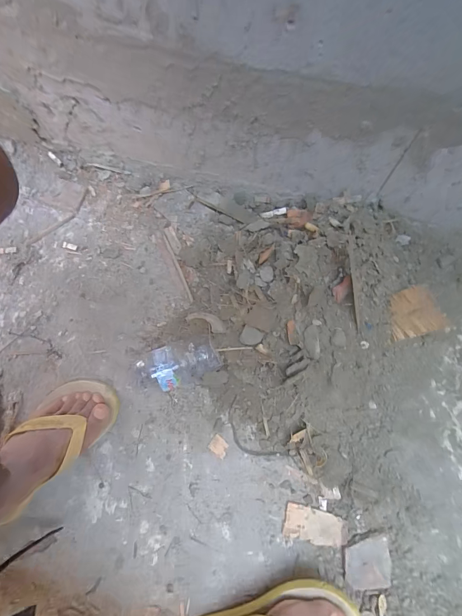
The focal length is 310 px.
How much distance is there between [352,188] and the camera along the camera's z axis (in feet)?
1.541

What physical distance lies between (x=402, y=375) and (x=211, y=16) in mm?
488

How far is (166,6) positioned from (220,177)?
239 mm

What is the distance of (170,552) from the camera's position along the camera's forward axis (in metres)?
0.424

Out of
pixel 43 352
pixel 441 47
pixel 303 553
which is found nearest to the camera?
pixel 441 47

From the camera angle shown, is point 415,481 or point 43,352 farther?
point 43,352

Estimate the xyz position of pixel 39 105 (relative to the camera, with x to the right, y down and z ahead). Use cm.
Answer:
(-28.6, -30.2, 47.0)

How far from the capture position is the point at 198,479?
444mm

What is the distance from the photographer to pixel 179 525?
1.420 feet

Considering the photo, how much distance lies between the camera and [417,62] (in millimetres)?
308

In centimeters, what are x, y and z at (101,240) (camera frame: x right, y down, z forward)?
(-21.8, -11.3, 52.9)

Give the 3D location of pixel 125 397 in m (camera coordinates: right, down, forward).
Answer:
(-0.160, 0.135, 0.474)

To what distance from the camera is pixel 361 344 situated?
0.416 meters

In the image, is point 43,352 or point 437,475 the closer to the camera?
point 437,475

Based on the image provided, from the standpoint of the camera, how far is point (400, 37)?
0.955 ft

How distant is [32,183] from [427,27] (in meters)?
0.584

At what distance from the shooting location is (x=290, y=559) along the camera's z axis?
414 mm

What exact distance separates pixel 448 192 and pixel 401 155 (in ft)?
0.311

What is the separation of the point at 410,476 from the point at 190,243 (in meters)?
0.472

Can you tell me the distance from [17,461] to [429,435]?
0.551 metres

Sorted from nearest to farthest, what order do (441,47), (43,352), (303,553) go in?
(441,47), (303,553), (43,352)

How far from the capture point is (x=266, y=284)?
466mm
